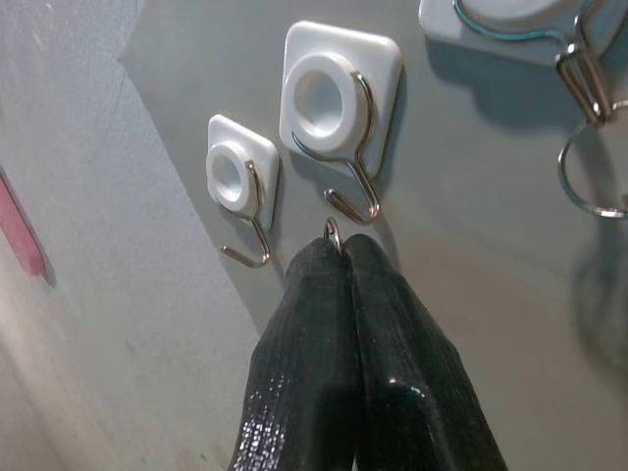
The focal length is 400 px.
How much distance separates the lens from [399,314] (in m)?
0.066

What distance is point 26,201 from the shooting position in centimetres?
44.2

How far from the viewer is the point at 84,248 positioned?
1.178 feet

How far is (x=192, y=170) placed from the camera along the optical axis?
0.640 ft

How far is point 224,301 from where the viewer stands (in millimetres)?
222

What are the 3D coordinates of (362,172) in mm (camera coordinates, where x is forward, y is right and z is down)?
(121, 15, -18)

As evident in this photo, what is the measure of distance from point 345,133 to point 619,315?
81mm

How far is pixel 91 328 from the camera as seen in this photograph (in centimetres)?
44.1

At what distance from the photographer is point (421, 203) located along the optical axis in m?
0.114

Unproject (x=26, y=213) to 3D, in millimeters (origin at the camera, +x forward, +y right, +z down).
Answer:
(455, -335, -21)

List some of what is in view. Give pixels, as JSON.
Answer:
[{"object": "key ring", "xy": [334, 233]}]

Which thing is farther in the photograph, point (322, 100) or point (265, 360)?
point (322, 100)

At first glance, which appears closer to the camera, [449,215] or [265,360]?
[265,360]

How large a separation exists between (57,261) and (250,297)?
353mm

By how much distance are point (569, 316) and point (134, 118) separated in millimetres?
222

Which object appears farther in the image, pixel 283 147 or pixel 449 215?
pixel 283 147

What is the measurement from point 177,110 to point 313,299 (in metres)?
0.155

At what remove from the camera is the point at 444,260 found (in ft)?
0.376
